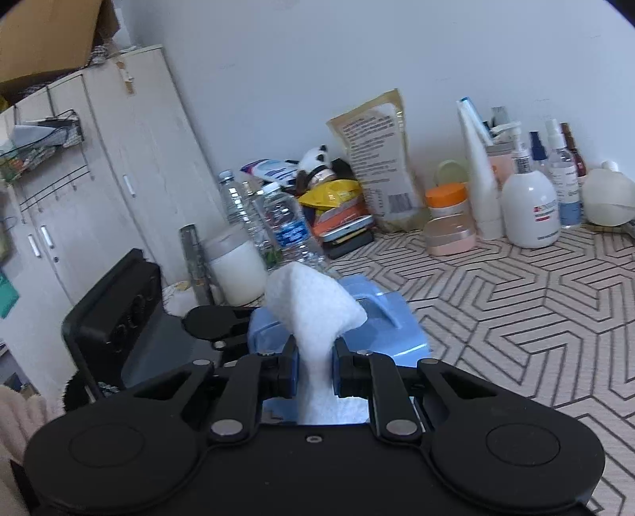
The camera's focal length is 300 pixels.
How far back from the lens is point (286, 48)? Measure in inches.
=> 21.9
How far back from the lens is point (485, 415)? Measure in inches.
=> 2.2
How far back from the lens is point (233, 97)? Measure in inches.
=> 30.5
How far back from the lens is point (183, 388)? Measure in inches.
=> 2.7
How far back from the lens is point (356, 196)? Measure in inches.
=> 20.6
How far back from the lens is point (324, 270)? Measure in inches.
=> 18.1
